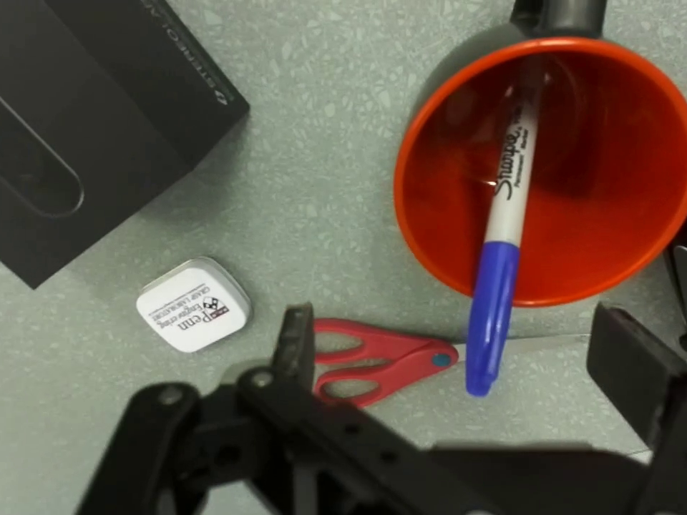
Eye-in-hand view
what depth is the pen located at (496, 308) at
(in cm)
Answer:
About 16.9 cm
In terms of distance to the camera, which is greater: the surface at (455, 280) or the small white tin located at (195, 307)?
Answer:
The small white tin located at (195, 307)
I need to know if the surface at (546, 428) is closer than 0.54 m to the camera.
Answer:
Yes
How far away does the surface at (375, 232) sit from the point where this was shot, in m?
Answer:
About 0.278 m
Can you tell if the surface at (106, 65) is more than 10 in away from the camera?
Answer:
No
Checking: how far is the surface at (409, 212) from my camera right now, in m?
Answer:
About 0.177 m
